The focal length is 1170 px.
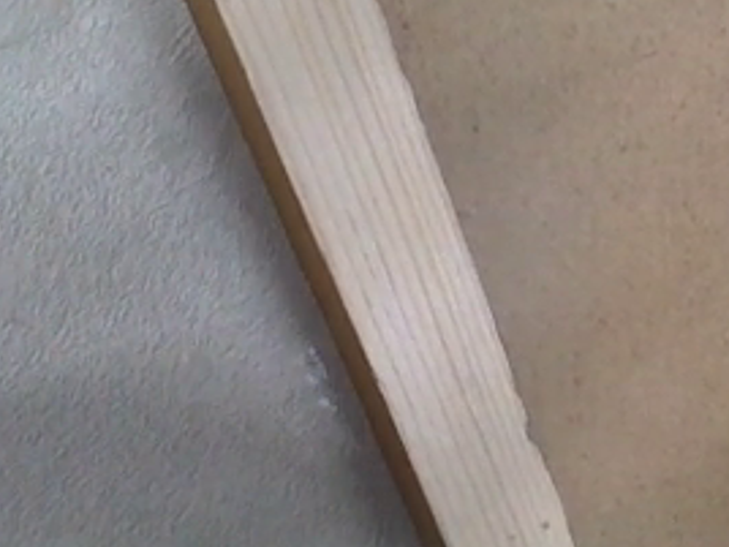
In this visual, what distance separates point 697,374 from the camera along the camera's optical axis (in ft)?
0.53

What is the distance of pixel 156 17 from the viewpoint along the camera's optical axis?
0.13 meters

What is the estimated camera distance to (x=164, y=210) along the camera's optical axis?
13.4cm

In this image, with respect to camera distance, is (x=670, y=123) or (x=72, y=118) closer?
(x=72, y=118)

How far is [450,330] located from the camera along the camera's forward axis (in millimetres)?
142

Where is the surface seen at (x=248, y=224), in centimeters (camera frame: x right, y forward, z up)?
(-1.3, 13.7, 0.5)

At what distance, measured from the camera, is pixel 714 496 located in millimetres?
167

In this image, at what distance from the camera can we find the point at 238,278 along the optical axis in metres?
0.14

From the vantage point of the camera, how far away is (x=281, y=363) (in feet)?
0.47

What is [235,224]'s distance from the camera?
137 mm

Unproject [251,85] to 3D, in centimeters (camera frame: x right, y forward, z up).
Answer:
(-1.2, 12.6, 1.9)

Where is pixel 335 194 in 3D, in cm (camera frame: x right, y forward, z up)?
(-0.3, 13.2, 0.8)

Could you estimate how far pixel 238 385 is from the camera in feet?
0.47

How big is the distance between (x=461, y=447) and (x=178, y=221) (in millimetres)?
45

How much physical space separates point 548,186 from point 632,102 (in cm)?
1.5

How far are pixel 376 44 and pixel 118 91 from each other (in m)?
0.03

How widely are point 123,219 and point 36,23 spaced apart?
0.02 m
